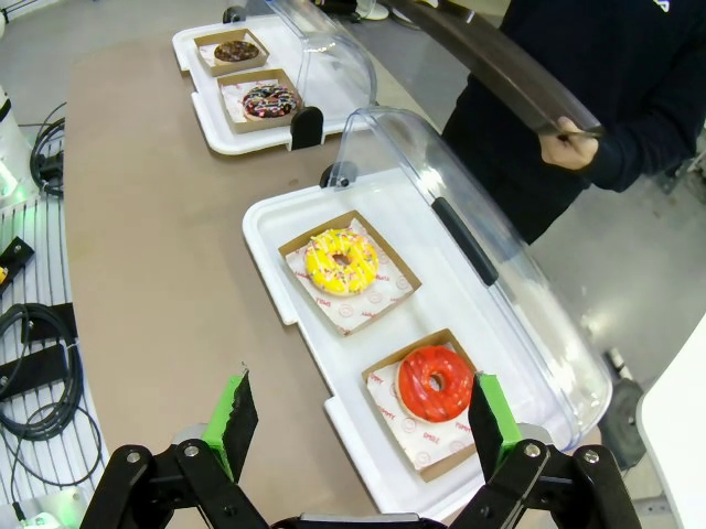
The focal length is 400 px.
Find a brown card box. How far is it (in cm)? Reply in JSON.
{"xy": [445, 336], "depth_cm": 48.0}
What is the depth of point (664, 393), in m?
0.565
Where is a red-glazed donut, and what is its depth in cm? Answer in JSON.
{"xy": [442, 405], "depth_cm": 43.2}
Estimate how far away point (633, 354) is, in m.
1.644
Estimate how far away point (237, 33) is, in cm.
75.2
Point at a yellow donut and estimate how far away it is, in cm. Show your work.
Location: (339, 256)
Endpoints: (306, 264), (378, 260)
Size in the image = sqrt((378 - 306)**2 + (264 - 260)**2) = 72 px
Real size ~ 9.5 cm
Distance = focal length * real size / size in the image = 400 * 9.5 / 72 = 52.8 cm
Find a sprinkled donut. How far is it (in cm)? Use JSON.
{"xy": [268, 99], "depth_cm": 62.3}
